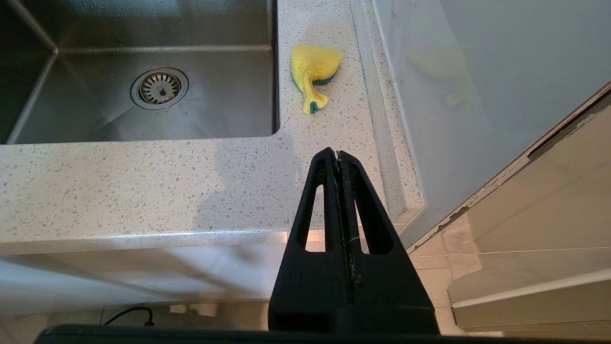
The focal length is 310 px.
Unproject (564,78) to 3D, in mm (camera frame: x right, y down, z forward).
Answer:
(105, -39, 124)

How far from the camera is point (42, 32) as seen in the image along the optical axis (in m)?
0.62

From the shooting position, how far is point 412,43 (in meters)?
0.27

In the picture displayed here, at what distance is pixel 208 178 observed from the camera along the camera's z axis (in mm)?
301

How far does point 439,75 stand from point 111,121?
0.60 metres

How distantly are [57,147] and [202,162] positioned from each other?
14.7 centimetres

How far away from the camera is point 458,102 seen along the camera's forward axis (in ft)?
0.67

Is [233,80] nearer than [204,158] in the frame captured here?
No

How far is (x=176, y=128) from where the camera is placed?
591mm

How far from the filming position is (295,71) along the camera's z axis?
0.35 m

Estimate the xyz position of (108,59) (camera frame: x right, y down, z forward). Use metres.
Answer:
(-0.430, -0.250, 0.665)

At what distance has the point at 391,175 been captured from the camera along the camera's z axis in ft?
0.96

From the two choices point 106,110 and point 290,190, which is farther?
point 106,110

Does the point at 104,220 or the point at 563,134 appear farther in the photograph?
the point at 104,220

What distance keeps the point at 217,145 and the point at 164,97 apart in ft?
1.26

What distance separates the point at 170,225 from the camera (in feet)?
0.92

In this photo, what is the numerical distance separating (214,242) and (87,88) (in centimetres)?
54.3

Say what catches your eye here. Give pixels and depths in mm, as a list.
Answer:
- sponge [315, 67]: 347 mm
